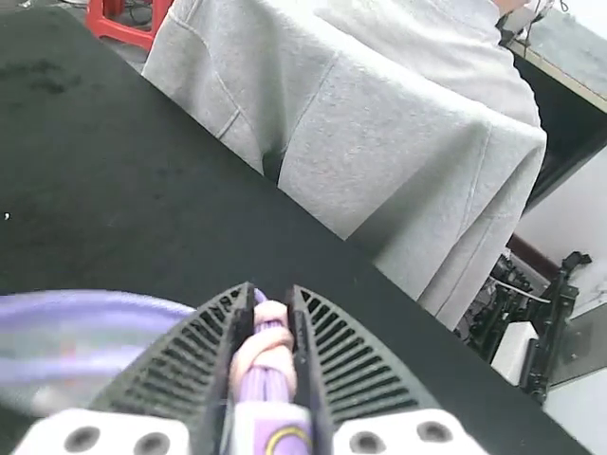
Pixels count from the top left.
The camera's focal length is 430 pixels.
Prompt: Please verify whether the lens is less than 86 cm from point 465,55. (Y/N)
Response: Y

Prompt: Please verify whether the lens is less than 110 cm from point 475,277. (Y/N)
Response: Y

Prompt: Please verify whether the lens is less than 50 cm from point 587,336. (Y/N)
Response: N

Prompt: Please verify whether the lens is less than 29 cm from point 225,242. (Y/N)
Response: N

